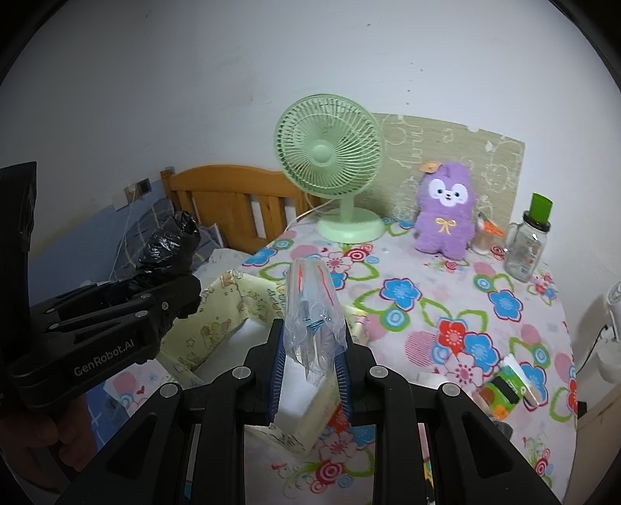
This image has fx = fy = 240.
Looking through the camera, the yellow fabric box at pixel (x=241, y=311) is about 345 mm away.
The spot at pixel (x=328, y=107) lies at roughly 351 mm from the camera.
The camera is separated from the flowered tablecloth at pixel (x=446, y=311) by 345 mm.
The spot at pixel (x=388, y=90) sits 440 mm from the camera.
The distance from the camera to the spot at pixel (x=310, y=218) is 661 mm.
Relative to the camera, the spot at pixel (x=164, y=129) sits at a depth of 936 mm.
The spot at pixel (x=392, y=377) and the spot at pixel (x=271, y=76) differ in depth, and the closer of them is the spot at pixel (x=392, y=377).
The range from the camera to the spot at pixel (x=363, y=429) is 218 mm.
